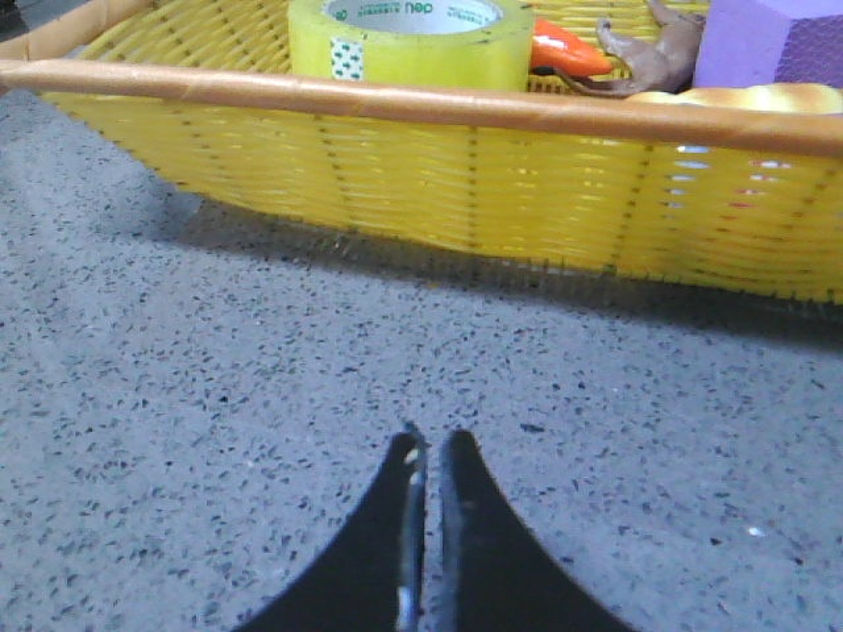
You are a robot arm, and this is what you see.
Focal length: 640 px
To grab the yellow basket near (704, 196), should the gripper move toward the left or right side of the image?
right
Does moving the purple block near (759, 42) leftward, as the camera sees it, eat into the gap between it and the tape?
yes
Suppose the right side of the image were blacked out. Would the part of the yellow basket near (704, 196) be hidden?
yes
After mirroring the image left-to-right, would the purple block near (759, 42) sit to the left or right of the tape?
left
